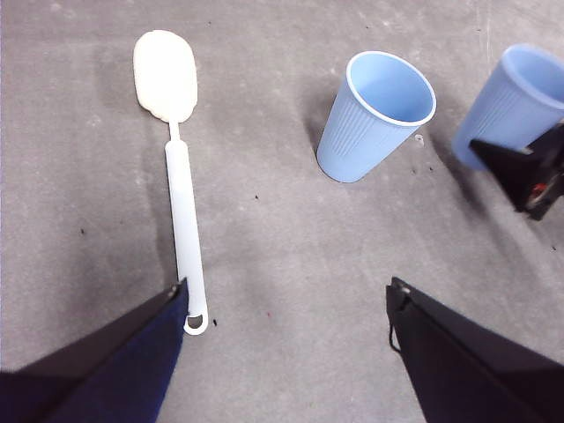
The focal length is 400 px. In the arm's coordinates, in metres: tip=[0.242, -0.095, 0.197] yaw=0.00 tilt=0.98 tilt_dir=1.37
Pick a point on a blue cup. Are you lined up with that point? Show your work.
Blue cup: at (384, 100)
Going straight down, the gripper lands at: (214, 394)
Error right in the image ≈ 0.130 m
Error up in the image ≈ 0.255 m
Image right, in the arm's axes = (cos(yaw), sin(yaw)) = (cos(0.00), sin(0.00)) = (1.000, 0.000)
Image up, in the arm's axes = (-sin(yaw), cos(yaw)) = (0.000, 1.000)
Move = error right × image right + error up × image up = 0.130 × (1.000, 0.000) + 0.255 × (0.000, 1.000) = (0.130, 0.255) m
New position = tip + move = (0.242, -0.095) + (0.130, 0.255) = (0.372, 0.160) m
Distance to move = √(0.130² + 0.255²) = 0.286 m
Lined up (within 0.02 m)? 0.286 ≥ 0.02, so no
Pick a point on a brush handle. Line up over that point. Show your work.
Brush handle: at (185, 224)
Going straight down, the gripper lands at: (214, 394)
Error right in the image ≈ -0.038 m
Error up in the image ≈ 0.120 m
Image right, in the arm's axes = (cos(yaw), sin(yaw)) = (cos(0.00), sin(0.00)) = (1.000, 0.000)
Image up, in the arm's axes = (-sin(yaw), cos(yaw)) = (0.000, 1.000)
Move = error right × image right + error up × image up = -0.038 × (1.000, 0.000) + 0.120 × (0.000, 1.000) = (-0.038, 0.120) m
New position = tip + move = (0.242, -0.095) + (-0.038, 0.120) = (0.204, 0.025) m
Distance to move = √((-0.038)² + 0.120²) = 0.126 m
Lined up before moving (within 0.02 m)? 0.126 ≥ 0.02, so no
